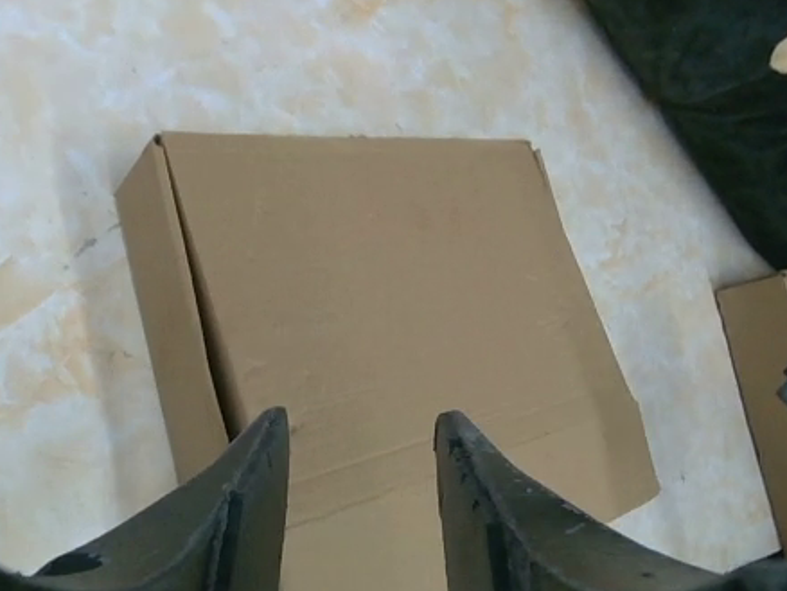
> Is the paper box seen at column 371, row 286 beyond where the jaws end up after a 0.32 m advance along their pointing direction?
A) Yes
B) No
B)
